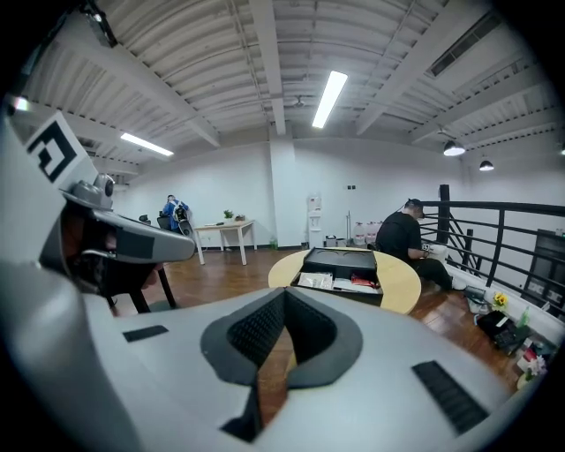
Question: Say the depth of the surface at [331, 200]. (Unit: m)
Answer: 2.97 m

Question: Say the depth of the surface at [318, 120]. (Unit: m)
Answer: 1.83 m

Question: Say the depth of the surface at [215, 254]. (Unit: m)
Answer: 2.94 m

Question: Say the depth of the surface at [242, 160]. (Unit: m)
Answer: 2.98 m

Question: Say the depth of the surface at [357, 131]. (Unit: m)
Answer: 2.54 m

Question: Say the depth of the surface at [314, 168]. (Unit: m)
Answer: 2.91 m

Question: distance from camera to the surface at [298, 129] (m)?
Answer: 2.77 m

